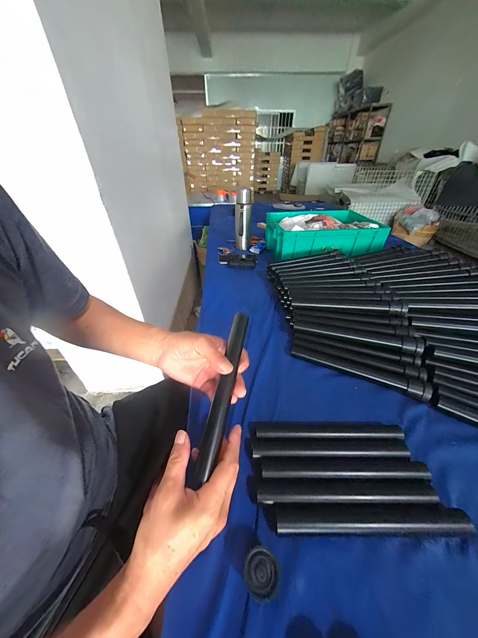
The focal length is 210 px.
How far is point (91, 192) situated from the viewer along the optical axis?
1.973 feet

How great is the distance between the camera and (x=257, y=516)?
0.861 ft

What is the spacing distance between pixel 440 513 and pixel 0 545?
1.463 ft

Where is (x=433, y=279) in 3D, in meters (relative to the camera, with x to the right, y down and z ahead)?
(0.493, -0.099, 0.543)

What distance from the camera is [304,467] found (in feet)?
0.952

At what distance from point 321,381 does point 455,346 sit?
28.5 centimetres

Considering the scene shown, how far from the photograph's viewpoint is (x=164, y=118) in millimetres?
1074

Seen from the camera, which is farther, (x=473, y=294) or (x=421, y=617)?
(x=473, y=294)

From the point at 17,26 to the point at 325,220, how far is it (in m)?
0.882

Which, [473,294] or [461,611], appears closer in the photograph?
[461,611]

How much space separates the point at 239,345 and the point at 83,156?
654mm

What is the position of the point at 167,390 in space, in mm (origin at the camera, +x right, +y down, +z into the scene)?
(-178, 178, 536)

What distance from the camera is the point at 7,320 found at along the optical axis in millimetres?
191

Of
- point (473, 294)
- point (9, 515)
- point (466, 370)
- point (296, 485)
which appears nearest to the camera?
point (9, 515)

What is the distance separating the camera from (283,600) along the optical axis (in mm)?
211

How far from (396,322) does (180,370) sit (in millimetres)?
469

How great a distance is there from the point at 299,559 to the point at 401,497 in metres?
0.143

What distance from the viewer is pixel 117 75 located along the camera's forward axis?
897 mm

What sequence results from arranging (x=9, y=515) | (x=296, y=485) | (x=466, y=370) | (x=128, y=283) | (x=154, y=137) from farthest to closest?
(x=154, y=137) → (x=128, y=283) → (x=466, y=370) → (x=296, y=485) → (x=9, y=515)

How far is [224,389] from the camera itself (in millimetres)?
311

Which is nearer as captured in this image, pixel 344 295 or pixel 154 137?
pixel 344 295

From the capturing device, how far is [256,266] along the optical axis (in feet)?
2.757

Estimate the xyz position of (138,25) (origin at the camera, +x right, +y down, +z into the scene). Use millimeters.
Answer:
(-378, -1097, 804)
